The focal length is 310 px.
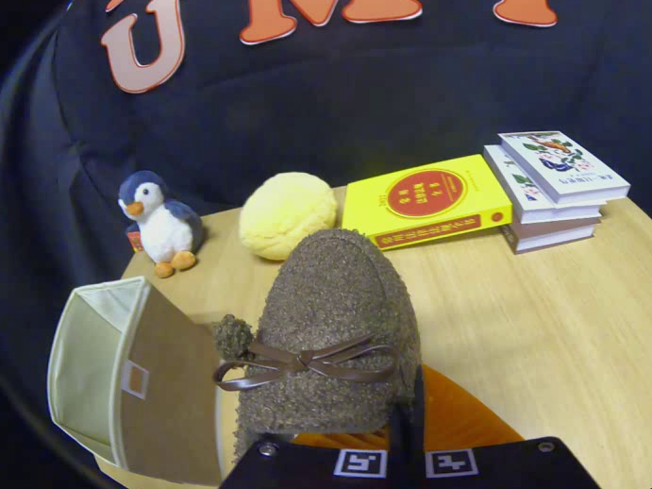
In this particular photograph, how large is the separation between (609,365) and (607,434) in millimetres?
102

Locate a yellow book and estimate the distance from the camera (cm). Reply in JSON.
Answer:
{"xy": [426, 200], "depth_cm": 46.5}

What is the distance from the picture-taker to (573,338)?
0.27m

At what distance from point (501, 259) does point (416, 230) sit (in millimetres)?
139

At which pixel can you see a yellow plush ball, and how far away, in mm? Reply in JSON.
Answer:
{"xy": [287, 214], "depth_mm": 456}

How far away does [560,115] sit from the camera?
1.692ft

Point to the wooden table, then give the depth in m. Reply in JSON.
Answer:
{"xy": [579, 334], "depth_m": 0.265}

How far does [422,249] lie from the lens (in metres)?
0.46

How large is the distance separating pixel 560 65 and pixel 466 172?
0.41 m

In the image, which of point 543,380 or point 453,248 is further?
point 453,248

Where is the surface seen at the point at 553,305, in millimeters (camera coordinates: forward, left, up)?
(315, -288, -95)

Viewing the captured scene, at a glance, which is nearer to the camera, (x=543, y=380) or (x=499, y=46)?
(x=543, y=380)

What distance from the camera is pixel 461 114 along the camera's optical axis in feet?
1.85

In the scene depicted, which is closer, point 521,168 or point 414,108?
point 521,168

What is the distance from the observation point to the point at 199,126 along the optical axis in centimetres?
66.9

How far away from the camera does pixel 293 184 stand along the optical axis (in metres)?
0.48

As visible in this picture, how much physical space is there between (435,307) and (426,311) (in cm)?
1.4

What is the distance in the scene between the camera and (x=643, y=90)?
36.5cm

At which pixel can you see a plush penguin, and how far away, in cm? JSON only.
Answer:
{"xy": [159, 221], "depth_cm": 53.1}

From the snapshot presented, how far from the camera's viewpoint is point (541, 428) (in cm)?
20.2

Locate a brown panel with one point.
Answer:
(169, 405)

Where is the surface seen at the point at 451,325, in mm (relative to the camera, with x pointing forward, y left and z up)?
(349, -151, -117)

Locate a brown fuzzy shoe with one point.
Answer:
[339,315]
